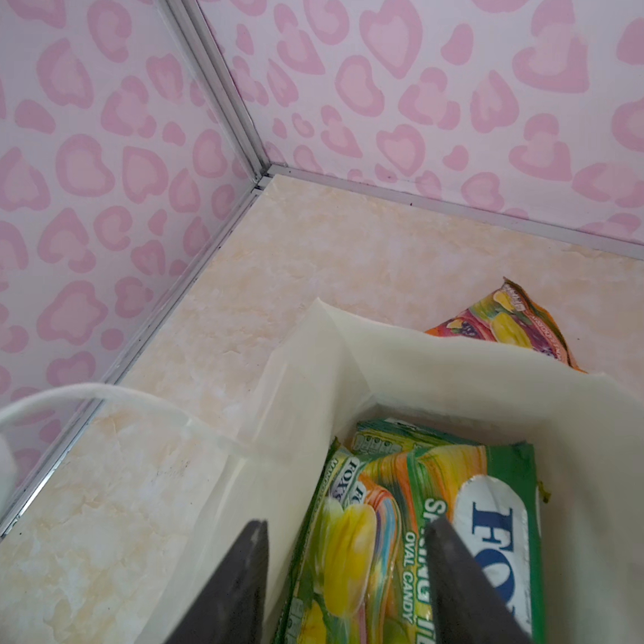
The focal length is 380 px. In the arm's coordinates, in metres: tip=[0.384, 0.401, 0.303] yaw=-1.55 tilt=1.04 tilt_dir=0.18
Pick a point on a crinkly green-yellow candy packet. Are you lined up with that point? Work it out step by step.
Crinkly green-yellow candy packet: pixel (404, 475)
Going straight down, the gripper lands at: (402, 559)
Offset right in the image ≈ 0.004 m
Offset up in the image ≈ 0.039 m
Image right, in the arm's axes = (cos(yaw), sin(yaw)) = (cos(-1.55), sin(-1.55)) = (0.021, -1.000)
Image up, in the arm's axes = (-sin(yaw), cos(yaw)) = (1.000, 0.021)
Move = offset right · image right + offset up · image up = 0.004 · (0.021, -1.000) + 0.039 · (1.000, 0.021) = (0.039, -0.003) m
Target = tip + move = (0.384, 0.401) + (0.039, -0.003) = (0.423, 0.398) m
Length of the move = √(0.039² + (-0.003)²) = 0.039 m
Lined up (within 0.02 m)? 0.039 ≥ 0.02, so no
